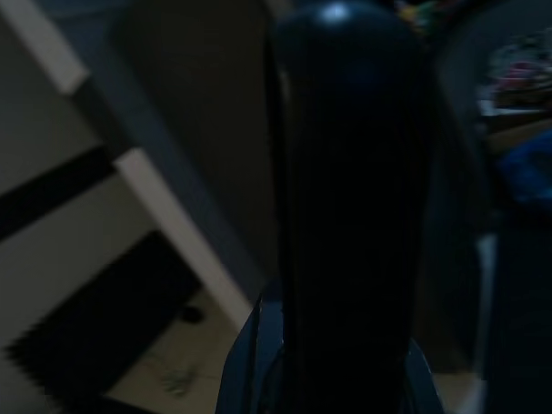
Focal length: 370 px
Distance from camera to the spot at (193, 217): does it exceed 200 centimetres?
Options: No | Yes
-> No
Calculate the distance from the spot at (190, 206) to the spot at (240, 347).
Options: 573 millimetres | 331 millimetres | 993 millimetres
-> 993 millimetres
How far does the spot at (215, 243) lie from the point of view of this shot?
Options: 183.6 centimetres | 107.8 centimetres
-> 107.8 centimetres
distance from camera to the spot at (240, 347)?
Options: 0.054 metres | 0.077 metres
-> 0.077 metres
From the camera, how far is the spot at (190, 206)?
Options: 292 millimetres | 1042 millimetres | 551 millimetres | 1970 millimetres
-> 1042 millimetres
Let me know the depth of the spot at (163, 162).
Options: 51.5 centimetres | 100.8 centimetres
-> 100.8 centimetres
